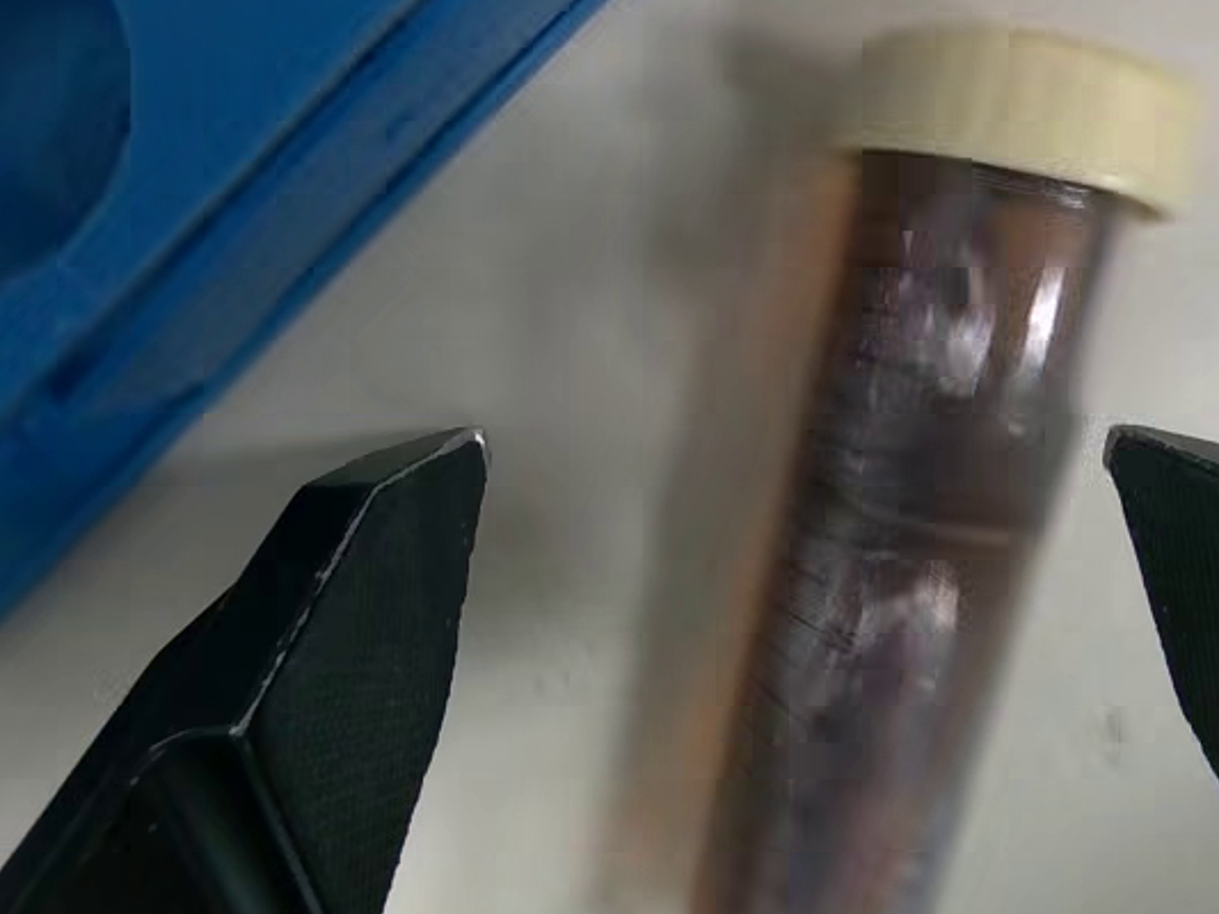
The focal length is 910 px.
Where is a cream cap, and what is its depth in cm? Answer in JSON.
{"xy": [1018, 110], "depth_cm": 8.6}
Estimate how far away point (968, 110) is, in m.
0.086
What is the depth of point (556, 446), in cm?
11.0
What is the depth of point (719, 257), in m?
0.109
